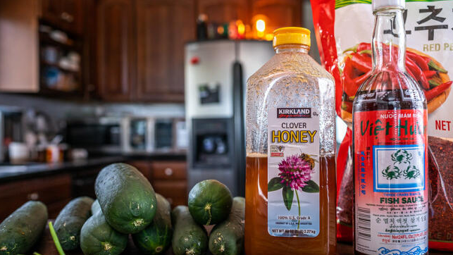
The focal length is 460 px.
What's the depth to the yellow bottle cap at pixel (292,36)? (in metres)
0.491 m
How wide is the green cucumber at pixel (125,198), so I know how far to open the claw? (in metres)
0.057 m
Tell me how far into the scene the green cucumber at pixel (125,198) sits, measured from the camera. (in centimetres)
46.6 cm
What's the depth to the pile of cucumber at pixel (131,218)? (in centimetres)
46.9 cm
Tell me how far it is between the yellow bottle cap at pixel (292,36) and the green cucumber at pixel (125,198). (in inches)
9.5 in
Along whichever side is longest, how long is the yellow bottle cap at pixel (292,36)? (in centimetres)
3.9 cm
